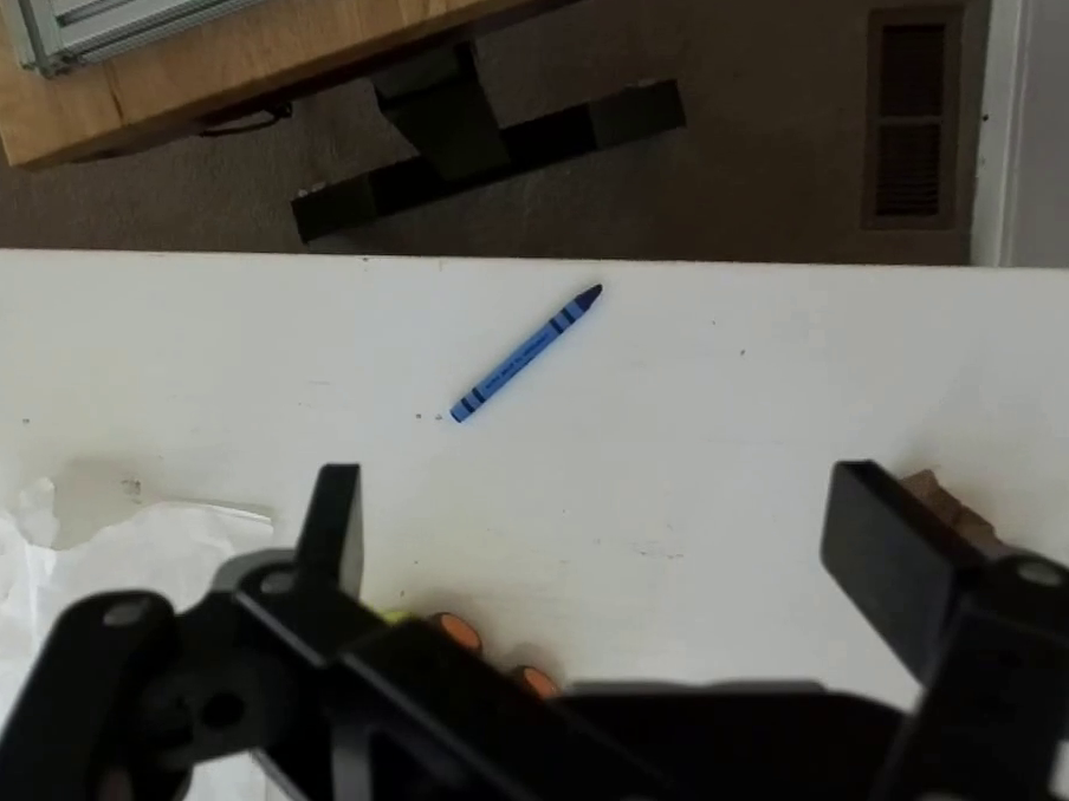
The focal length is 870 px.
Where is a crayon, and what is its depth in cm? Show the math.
Position in the image: (525, 356)
Endpoints: (452, 419), (601, 286)
Size in the image = sqrt((601 - 452)^2 + (419 - 286)^2) = 200 px
True size: about 8.7 cm
Distance from the camera = focal length * true size / size in the image = 870 * 8.7 / 200 = 37.8 cm
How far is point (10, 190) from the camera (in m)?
1.476
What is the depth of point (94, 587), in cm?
39.8
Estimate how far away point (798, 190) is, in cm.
128.3
